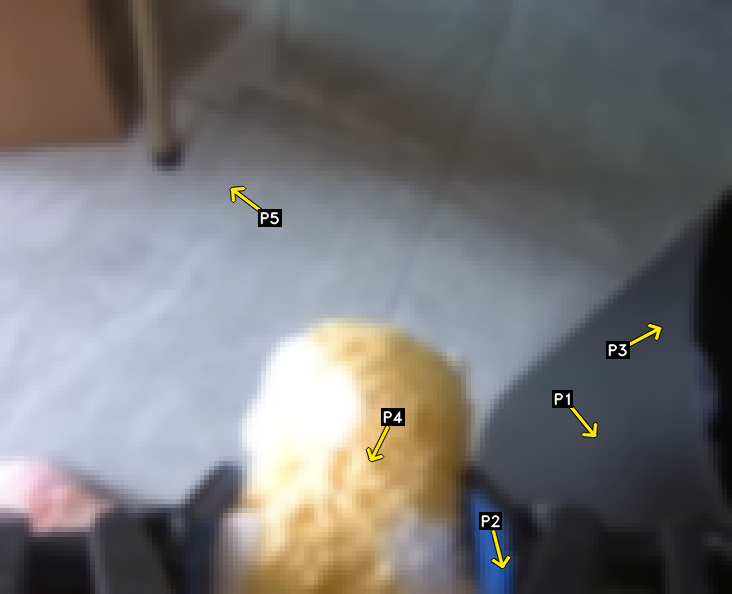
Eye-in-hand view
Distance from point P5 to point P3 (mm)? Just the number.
378
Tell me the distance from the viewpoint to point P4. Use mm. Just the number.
122
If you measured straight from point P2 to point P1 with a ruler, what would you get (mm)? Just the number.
183
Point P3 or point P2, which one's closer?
point P2
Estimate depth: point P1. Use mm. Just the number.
265
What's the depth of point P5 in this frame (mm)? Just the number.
515
